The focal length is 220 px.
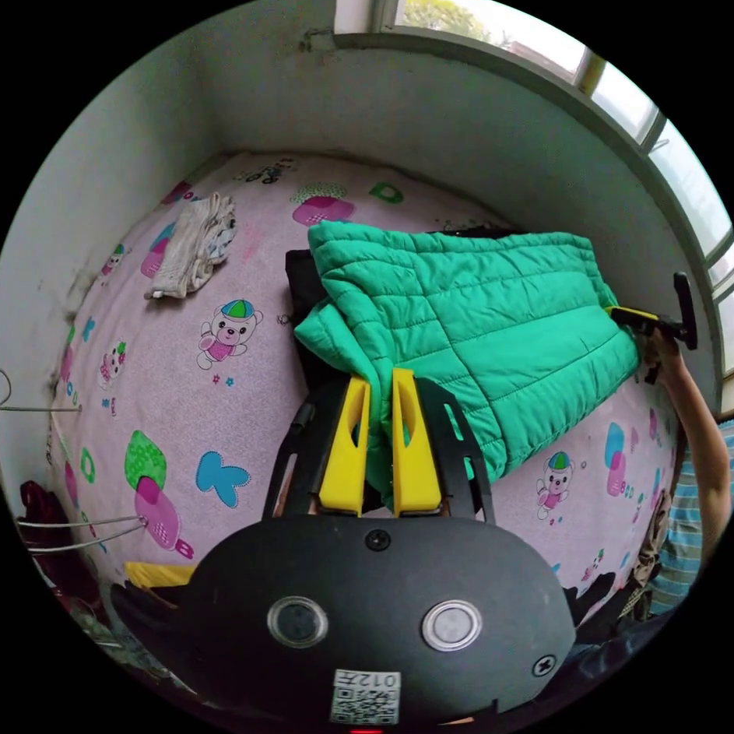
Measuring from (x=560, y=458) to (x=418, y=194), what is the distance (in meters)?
0.510

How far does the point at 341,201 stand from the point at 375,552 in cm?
43.2

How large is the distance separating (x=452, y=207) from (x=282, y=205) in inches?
12.29

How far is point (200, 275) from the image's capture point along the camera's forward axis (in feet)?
0.805

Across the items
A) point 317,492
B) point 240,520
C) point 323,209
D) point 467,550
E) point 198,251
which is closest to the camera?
point 467,550

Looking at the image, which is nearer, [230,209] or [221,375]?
[221,375]

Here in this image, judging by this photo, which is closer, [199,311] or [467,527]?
[467,527]

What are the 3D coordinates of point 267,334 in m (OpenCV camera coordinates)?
(-0.117, -0.039, 0.241)

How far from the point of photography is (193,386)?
0.709ft

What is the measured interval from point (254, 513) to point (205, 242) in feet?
1.237

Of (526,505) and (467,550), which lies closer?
(467,550)

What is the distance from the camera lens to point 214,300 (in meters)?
0.250

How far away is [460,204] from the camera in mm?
343

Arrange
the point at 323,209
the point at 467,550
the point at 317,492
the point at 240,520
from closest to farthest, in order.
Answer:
the point at 467,550, the point at 317,492, the point at 240,520, the point at 323,209

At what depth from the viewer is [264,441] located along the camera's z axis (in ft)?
0.684

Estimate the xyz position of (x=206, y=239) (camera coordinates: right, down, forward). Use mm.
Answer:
(-252, -202, 254)

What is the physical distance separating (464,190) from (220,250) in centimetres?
46.1

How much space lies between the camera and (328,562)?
0.040 metres

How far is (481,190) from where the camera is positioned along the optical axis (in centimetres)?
31.3

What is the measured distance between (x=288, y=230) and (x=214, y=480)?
1.167ft

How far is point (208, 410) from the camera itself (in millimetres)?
211

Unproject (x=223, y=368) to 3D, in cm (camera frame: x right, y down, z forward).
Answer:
(-16.9, 0.1, 22.6)

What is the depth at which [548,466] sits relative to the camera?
0.710 feet
